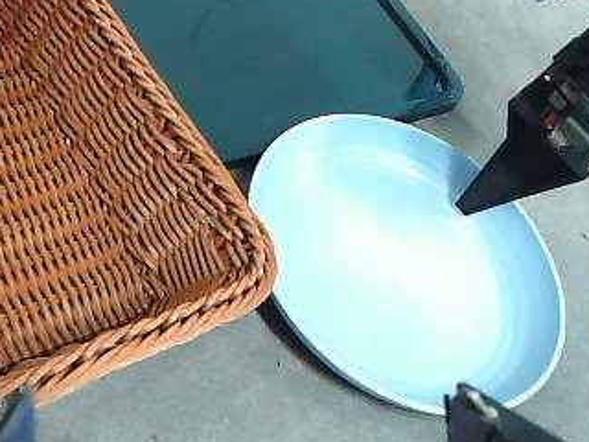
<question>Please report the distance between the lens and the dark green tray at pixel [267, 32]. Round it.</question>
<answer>Roughly 22 in from the viewpoint.</answer>
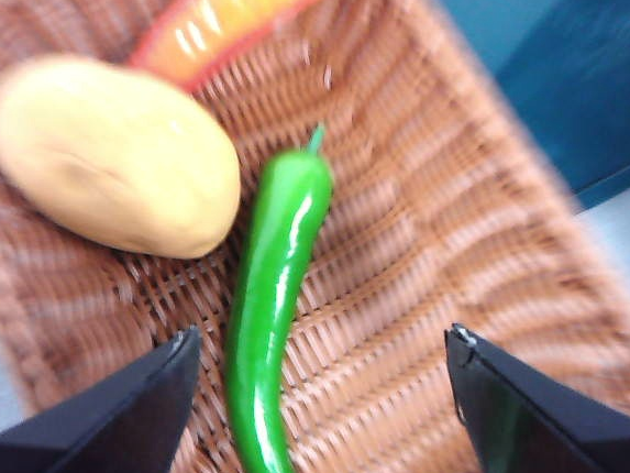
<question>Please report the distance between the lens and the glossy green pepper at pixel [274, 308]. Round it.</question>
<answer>Roughly 8 in from the viewpoint.</answer>
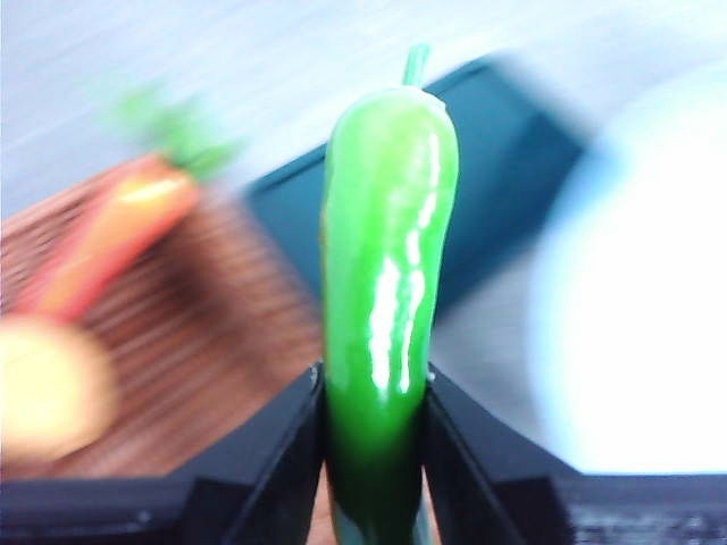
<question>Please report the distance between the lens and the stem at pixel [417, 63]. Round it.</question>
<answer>Roughly 6 in from the viewpoint.</answer>
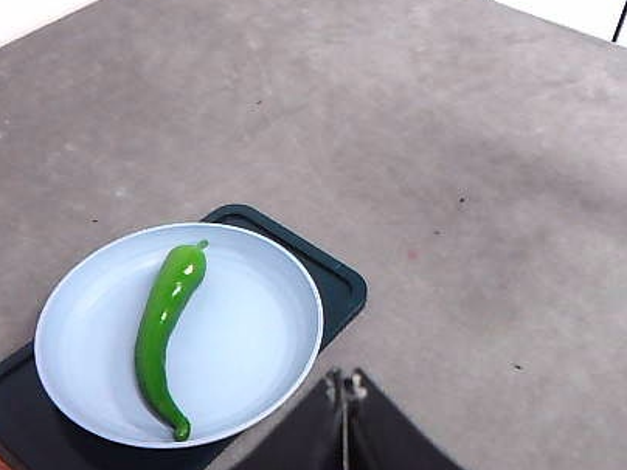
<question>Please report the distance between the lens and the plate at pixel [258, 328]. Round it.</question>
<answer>Roughly 21 in from the viewpoint.</answer>
